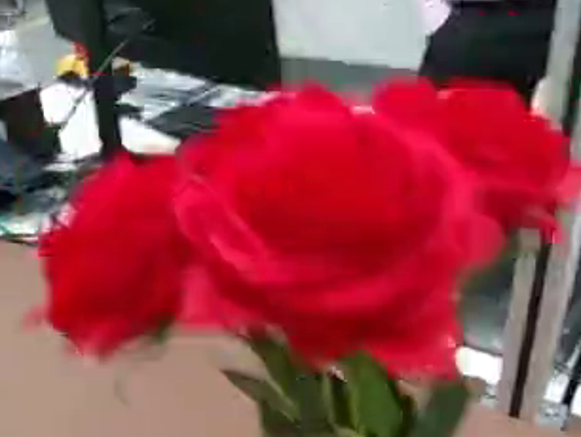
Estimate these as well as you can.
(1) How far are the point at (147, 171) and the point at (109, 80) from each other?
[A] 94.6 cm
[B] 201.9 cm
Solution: [A]
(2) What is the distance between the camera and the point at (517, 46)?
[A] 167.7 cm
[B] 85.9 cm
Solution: [A]
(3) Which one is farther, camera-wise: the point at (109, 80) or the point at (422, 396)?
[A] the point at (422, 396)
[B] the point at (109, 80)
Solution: [B]
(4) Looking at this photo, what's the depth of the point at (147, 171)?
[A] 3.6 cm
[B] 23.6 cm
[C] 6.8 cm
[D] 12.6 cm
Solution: [B]
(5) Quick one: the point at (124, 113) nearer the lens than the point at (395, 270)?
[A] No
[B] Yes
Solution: [A]
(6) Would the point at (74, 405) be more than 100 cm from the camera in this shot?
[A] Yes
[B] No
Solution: [B]
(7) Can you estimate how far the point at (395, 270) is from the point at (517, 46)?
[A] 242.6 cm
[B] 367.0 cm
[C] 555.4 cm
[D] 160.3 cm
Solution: [D]
